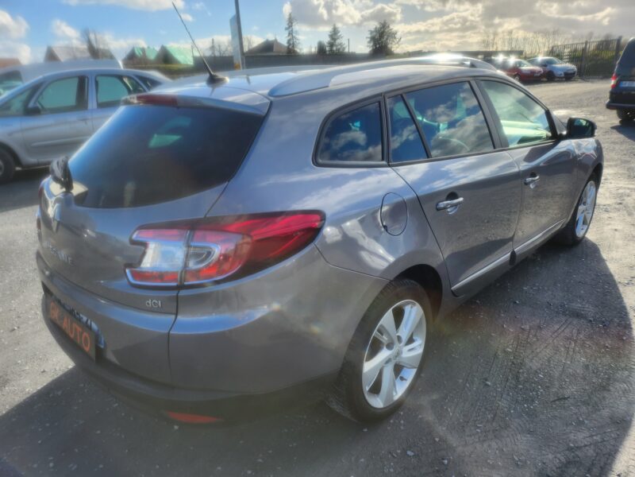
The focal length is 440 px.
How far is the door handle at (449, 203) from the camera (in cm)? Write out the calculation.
Edges: (435, 207), (463, 202)
Actual span: about 12.4 cm
Span in the image = sqrt((463 - 435)^2 + (207 - 202)^2) = 28 px
Distance from the camera = focal length * actual span / span in the image = 440 * 12.4 / 28 = 194.9 cm
